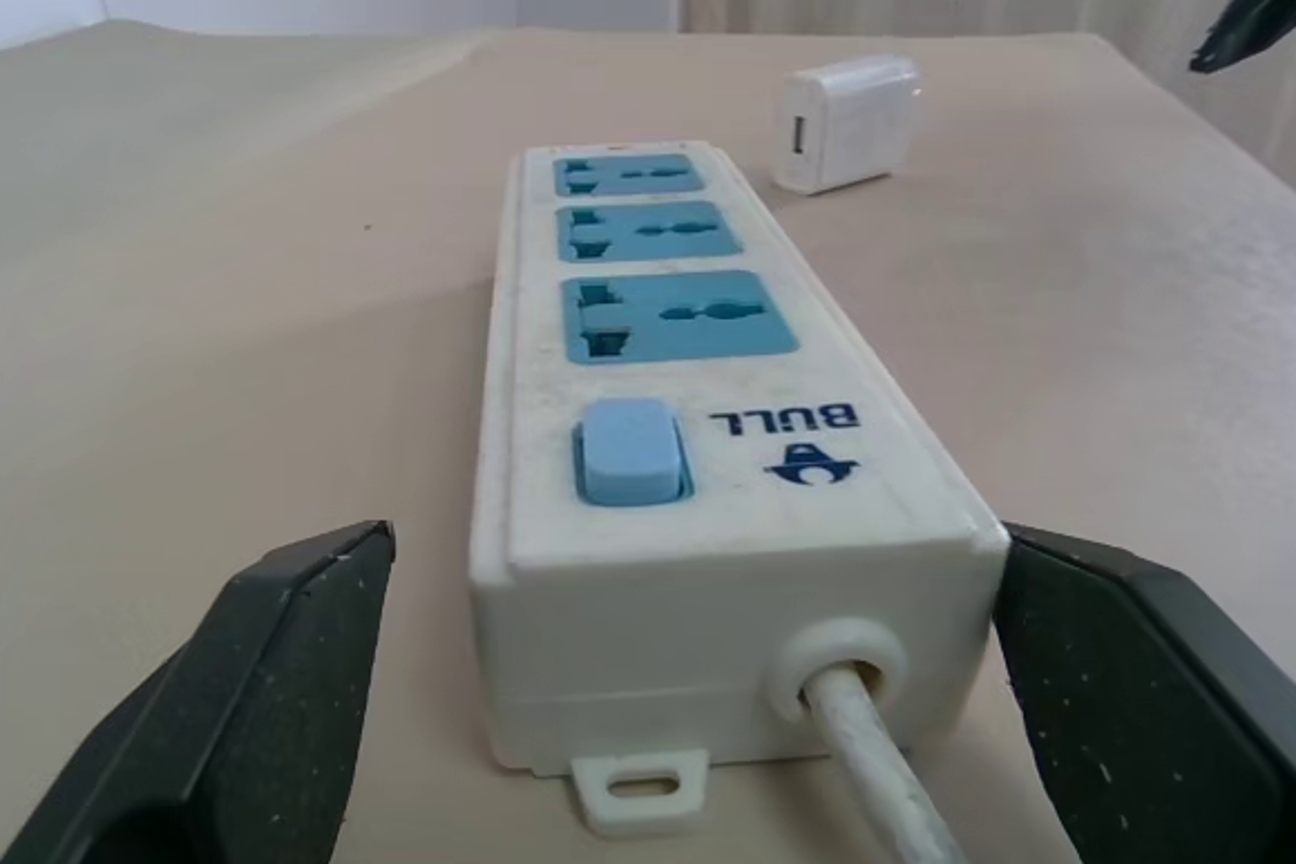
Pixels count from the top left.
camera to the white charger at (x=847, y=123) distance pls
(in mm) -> 272
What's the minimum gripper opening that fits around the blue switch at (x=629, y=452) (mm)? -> 12
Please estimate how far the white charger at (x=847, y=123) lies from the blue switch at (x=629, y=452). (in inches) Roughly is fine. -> 9
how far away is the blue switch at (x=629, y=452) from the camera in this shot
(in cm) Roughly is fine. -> 9
